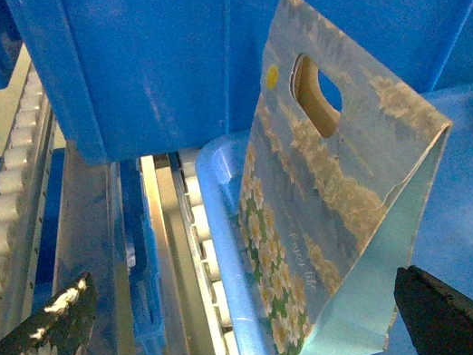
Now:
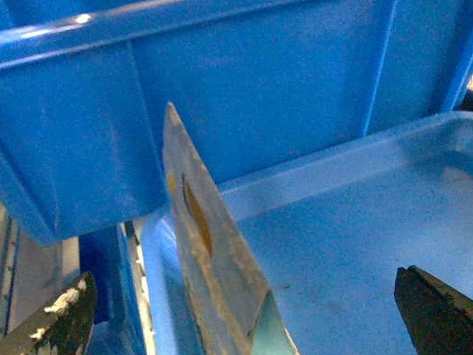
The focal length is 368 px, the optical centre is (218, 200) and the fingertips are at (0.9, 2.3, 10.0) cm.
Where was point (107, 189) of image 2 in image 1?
[158, 120]
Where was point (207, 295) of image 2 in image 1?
[307, 188]
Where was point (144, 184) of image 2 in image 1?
[192, 120]
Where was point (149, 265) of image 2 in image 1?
[207, 195]
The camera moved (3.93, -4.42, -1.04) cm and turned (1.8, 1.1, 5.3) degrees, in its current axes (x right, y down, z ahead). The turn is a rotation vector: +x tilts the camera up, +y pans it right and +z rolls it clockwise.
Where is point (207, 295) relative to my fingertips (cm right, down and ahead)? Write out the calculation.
Match in image 1: (307, 188)
Lens distortion: small
With the camera's turn undone = (307, 188) rotated by (-1.8, -1.1, -5.3) degrees = (299, 192)
Shift in y = 192 - 295 = -103 px
Pixels from centre = 192 - 200 = -8 px
Depth = (focal length * move down - pixels from centre * move ahead) / shift = (368 * (-4.42) - (-8) * (-1.04)) / (-103) = (-1626.56 - 8.32) / (-103) = -1634.88 / (-103) = 15.9 cm
Right of the camera = (x - centre x) * depth / focal length = (207 - 218) * 15.9 / 368 = -0.5 cm
Down from the camera = (y - centre y) * depth / focal length = (295 - 200) * 15.9 / 368 = 4.1 cm
Offset = (right, down, depth) - fingertips = (-0.5, 4.1, 15.9) - (0.9, 2.3, 10.0) = (-1.4, 1.8, 5.9) cm
Between the fingers? no
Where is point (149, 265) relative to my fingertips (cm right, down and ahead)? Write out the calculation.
Match in image 1: (207, 195)
Lens distortion: small
With the camera's turn undone = (207, 195) rotated by (-1.8, -1.1, -5.3) degrees = (200, 208)
Shift in y = 208 - 265 = -57 px
Pixels from centre = 208 - 200 = 8 px
Depth = (focal length * move down - pixels from centre * move ahead) / shift = (368 * (-4.42) - 8 * (-1.04)) / (-57) = (-1626.56 - (-8.32)) / (-57) = -1618.24 / (-57) = 28.4 cm
Right of the camera = (x - centre x) * depth / focal length = (149 - 218) * 28.4 / 368 = -5.3 cm
Down from the camera = (y - centre y) * depth / focal length = (265 - 200) * 28.4 / 368 = 5.0 cm
Offset = (right, down, depth) - fingertips = (-5.3, 5.0, 28.4) - (0.9, 2.3, 10.0) = (-6.2, 2.7, 18.4) cm
Between the fingers? no
